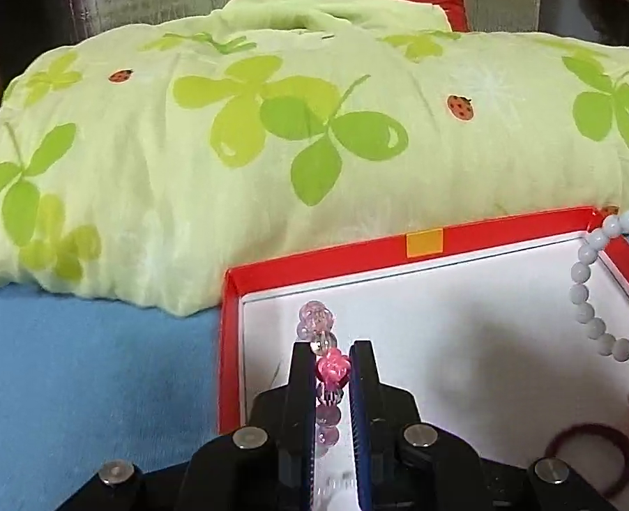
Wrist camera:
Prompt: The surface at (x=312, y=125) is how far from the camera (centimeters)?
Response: about 25.2 cm

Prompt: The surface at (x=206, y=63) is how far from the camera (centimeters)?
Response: about 28.9 cm

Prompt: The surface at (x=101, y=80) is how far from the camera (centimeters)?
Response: about 29.1 cm

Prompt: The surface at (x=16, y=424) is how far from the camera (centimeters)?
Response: about 21.3 cm

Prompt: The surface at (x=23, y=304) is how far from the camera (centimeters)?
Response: about 29.7 cm

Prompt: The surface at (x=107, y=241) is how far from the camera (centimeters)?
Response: about 24.9 cm

